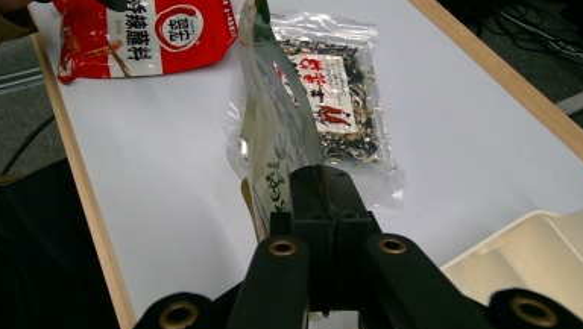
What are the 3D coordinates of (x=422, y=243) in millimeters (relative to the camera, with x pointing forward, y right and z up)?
(321, 128, -77)

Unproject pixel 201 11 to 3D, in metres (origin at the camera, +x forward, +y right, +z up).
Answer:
(0.439, -0.120, 0.204)

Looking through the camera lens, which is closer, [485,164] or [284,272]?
[284,272]

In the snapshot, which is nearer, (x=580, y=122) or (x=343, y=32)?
(x=343, y=32)

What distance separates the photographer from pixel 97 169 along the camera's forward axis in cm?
32.4

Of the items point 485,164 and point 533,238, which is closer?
point 533,238

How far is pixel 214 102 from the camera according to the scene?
38.2 cm

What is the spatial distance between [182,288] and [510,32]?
1.96m

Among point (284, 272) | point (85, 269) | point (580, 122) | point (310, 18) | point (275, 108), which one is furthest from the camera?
point (580, 122)

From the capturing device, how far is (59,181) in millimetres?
418

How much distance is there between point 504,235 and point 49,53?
53.7cm

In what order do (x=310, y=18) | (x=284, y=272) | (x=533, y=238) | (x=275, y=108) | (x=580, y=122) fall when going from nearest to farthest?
(x=284, y=272), (x=275, y=108), (x=533, y=238), (x=310, y=18), (x=580, y=122)

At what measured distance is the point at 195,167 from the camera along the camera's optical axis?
0.34m

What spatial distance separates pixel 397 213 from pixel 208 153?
8.02 inches

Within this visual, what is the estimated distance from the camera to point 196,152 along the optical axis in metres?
0.35

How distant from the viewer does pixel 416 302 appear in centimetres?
5.5

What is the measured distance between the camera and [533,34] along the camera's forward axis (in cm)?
166.5

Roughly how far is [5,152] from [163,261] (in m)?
1.14

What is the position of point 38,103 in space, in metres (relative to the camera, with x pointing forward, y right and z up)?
(1.163, -0.905, 0.217)

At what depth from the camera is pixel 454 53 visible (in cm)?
47.0

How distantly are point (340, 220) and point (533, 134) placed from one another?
44.2 cm

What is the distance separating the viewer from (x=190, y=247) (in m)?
0.29

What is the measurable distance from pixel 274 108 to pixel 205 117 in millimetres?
271
